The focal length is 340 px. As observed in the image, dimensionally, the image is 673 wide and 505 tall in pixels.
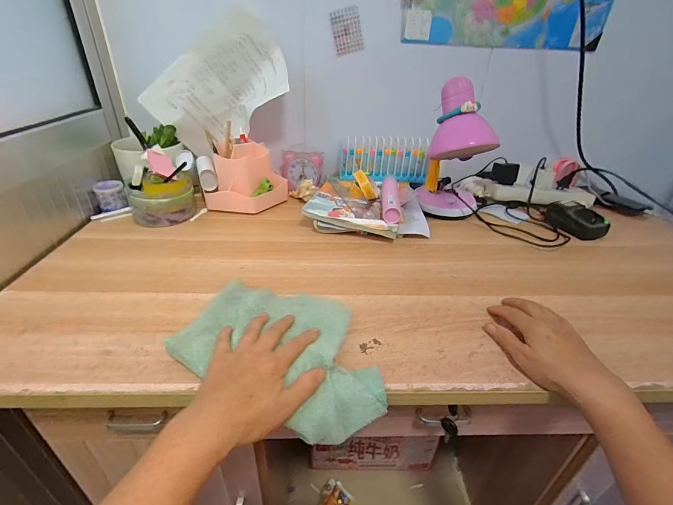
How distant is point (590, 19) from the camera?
694 millimetres

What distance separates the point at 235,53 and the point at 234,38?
2.7 centimetres

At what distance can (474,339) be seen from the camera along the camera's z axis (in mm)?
427

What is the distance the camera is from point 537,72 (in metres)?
0.757

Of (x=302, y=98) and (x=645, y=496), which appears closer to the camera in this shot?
(x=645, y=496)

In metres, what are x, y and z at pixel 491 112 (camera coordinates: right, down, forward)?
(0.412, -0.372, 0.898)

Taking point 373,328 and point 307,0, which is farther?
point 307,0

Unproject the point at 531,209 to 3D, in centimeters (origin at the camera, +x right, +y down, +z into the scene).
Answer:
(44.2, -9.6, 76.3)

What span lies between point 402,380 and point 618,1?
2.170 metres

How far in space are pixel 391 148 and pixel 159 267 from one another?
0.557 meters

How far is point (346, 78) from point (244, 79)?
0.729 ft

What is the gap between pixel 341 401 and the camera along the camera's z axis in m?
0.348

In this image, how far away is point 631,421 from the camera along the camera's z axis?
305mm

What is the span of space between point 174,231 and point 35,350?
0.951ft

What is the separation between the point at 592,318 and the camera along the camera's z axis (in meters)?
0.467

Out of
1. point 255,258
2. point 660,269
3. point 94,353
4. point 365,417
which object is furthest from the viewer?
point 660,269

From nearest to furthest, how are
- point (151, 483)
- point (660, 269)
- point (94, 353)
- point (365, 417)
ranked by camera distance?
point (151, 483) < point (365, 417) < point (94, 353) < point (660, 269)

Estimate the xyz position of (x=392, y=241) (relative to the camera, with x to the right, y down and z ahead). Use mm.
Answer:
(106, -20, 637)

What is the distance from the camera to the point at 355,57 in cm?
72.8

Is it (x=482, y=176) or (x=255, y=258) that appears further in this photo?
(x=482, y=176)

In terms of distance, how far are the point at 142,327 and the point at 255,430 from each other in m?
0.223

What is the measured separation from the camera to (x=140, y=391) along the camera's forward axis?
0.350 metres

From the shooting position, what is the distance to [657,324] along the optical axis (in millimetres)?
460
